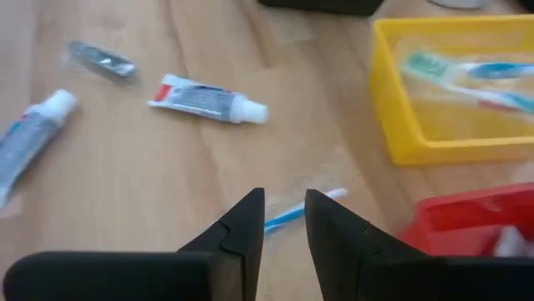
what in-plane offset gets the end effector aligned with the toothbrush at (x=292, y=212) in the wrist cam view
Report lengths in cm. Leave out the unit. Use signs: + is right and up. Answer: [+0.9, -5.0]
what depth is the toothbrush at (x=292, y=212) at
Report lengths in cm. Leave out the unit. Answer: 18.9
